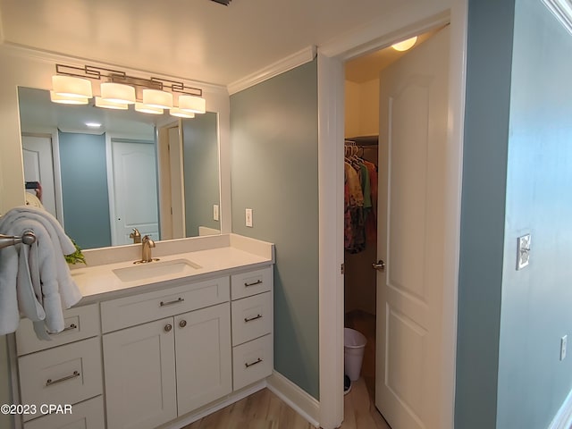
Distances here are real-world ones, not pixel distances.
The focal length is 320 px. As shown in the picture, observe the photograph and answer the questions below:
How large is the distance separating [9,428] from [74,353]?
34 cm

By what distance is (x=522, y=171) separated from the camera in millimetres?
1162

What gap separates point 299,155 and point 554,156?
1.19m

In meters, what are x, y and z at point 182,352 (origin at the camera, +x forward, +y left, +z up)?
(1.76, 0.56, -0.75)

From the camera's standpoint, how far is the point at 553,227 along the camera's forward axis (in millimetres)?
1513

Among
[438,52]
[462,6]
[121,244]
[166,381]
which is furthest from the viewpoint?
[121,244]

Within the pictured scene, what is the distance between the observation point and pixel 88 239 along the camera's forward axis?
1965mm

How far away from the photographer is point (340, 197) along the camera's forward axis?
1.76m

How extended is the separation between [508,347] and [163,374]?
1.59 m

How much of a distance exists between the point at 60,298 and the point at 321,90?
56.1 inches

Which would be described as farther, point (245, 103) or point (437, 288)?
point (245, 103)

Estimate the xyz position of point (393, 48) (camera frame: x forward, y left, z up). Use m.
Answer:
(2.15, -0.71, 1.10)

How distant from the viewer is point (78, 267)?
1.89 m

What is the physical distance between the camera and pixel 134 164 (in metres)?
2.14

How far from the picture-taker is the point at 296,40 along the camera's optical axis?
1.63 metres

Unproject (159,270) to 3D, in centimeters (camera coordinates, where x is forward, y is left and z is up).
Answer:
(207, 81, -36)

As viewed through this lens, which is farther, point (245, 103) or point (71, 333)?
point (245, 103)

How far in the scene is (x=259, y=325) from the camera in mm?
2094

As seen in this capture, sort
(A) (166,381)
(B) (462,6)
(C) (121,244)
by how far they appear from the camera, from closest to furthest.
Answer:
1. (B) (462,6)
2. (A) (166,381)
3. (C) (121,244)

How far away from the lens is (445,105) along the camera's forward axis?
1.31 m

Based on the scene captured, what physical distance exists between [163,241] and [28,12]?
1.38m

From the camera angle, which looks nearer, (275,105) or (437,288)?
(437,288)

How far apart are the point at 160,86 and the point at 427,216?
1815 mm
